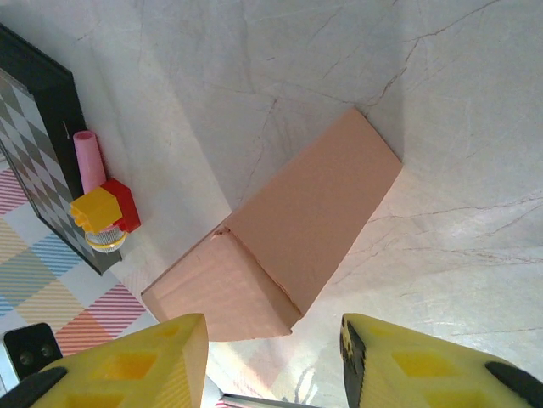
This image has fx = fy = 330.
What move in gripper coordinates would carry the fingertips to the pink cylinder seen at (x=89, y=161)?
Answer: left 20.2 cm, down 4.7 cm and forward 28.5 cm
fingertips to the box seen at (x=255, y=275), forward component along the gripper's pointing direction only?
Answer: about 1.9 cm
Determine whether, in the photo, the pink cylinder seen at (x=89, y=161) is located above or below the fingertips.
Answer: above
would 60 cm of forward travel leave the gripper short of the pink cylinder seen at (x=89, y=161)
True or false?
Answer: false
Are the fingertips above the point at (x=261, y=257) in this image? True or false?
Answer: false
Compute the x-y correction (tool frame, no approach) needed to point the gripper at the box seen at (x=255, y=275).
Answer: left 0.5 cm and up 0.4 cm
